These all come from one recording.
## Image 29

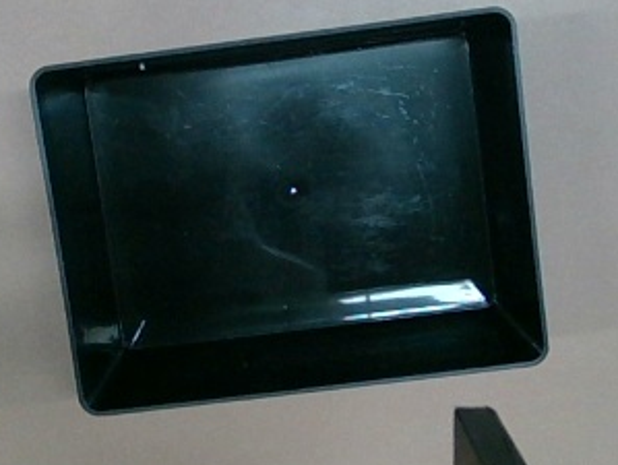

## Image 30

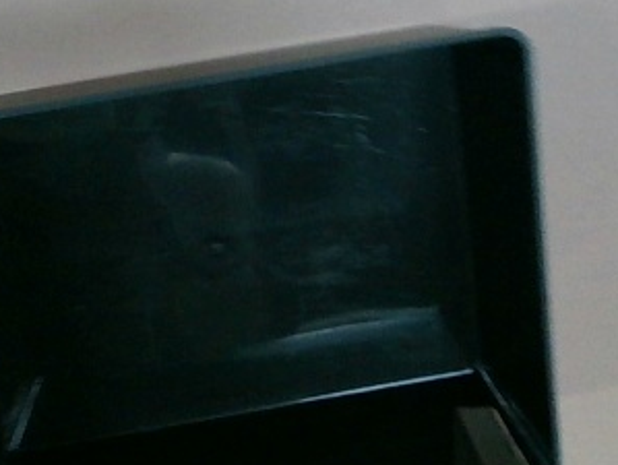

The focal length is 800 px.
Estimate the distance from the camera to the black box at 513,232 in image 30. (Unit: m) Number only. 0.423
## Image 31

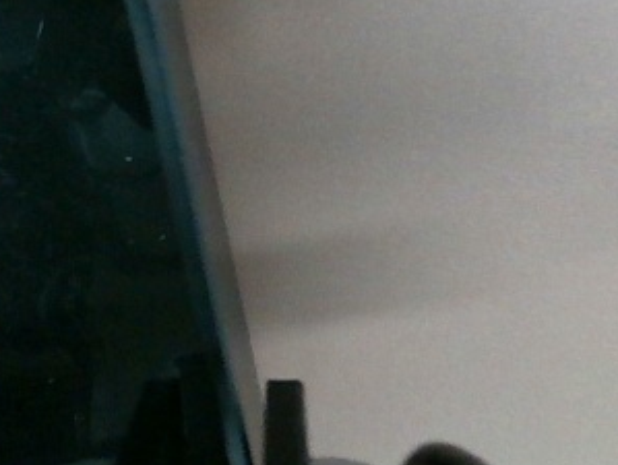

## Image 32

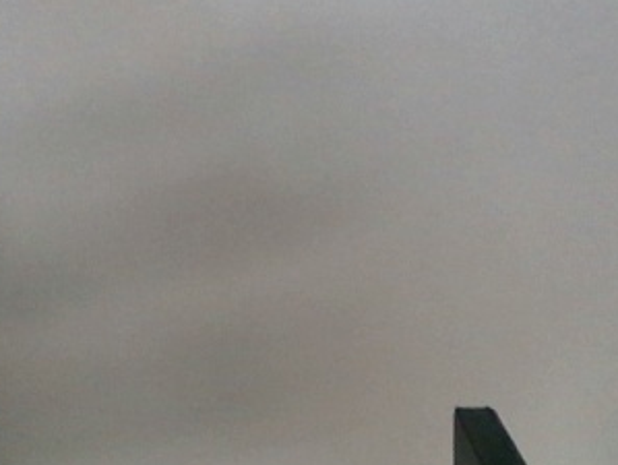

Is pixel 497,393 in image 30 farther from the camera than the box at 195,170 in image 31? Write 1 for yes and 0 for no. 1
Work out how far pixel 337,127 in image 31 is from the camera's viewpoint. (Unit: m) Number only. 0.217
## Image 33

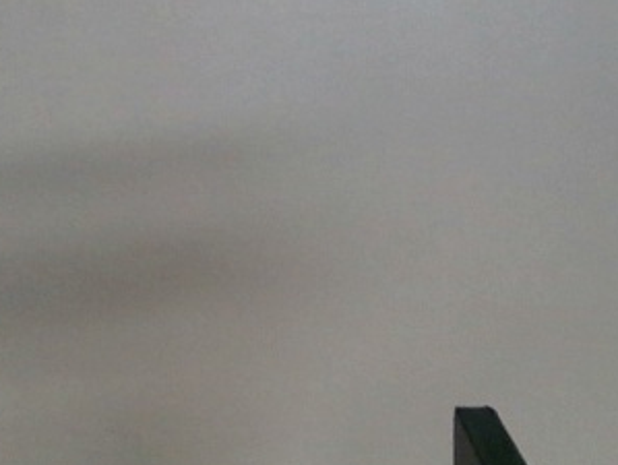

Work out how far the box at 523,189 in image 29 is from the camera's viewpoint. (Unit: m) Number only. 0.560
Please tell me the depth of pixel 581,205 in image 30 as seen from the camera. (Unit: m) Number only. 0.493
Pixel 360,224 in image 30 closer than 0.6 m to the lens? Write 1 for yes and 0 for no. 1
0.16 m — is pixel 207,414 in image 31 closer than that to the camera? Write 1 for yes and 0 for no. 0
